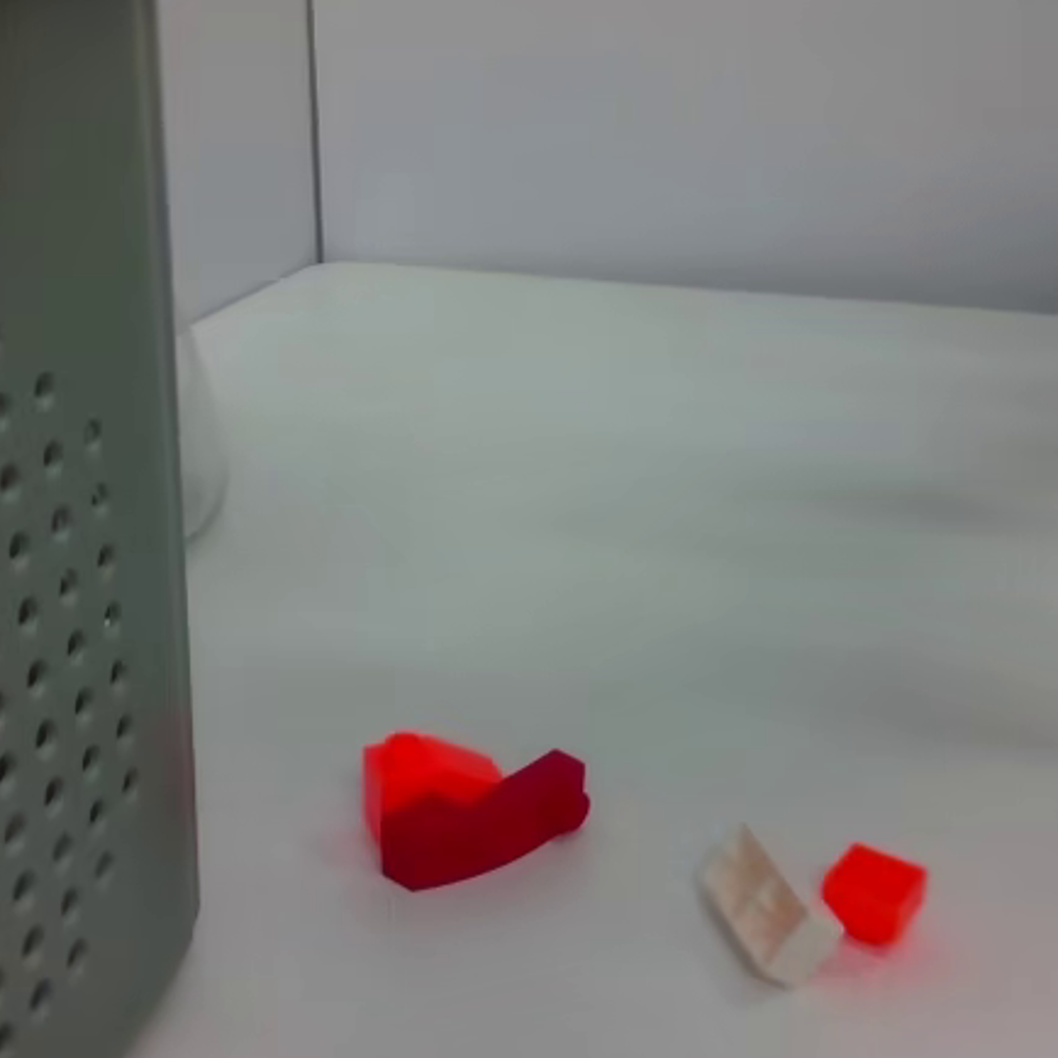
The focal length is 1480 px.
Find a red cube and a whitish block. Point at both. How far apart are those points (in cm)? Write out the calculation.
Red cube: at (873, 891), depth ≈ 29.4 cm
Whitish block: at (769, 900), depth ≈ 29.3 cm
Gap in the image plane ≈ 2.1 cm
Depth gap = 29.4 - 29.3 = 0.1 cm
Distance = sqrt(gap in the image plane^2 + depth gap^2) = sqrt(2.1^2 + 0.1^2) = 2.1 cm
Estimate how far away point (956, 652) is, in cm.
40.8
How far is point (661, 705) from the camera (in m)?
0.384
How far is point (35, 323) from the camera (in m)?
0.203
